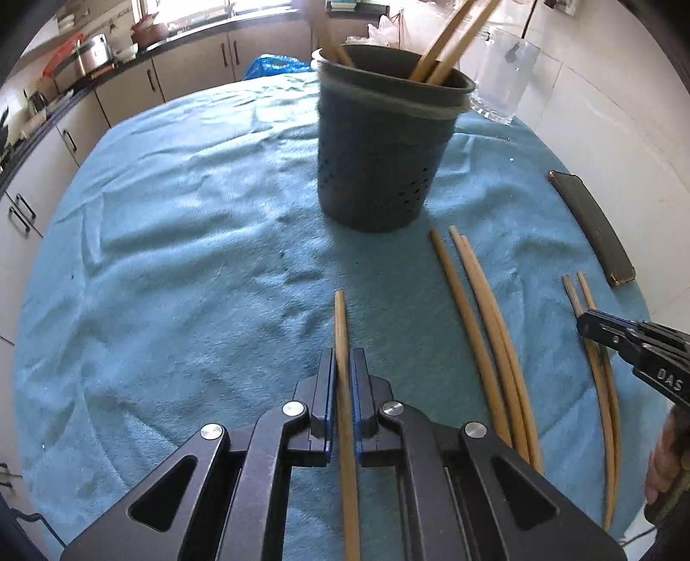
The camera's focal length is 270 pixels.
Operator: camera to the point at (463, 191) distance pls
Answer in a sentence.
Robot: From the viewpoint of this photo, the point at (463, 191) is 7.7 inches away.
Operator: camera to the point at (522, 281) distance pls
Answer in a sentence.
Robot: From the viewpoint of this photo, the point at (522, 281) is 6.3 inches away.
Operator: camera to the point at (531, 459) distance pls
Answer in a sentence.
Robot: From the viewpoint of this photo, the point at (531, 459) is 3.8 inches away.
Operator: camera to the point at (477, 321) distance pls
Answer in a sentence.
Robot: From the viewpoint of this photo, the point at (477, 321) is 5.7 inches away.
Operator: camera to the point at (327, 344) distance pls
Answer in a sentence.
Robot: From the viewpoint of this photo, the point at (327, 344) is 5.2 inches away.
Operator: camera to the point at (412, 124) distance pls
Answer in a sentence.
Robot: From the viewpoint of this photo, the point at (412, 124) is 3.8 inches away.
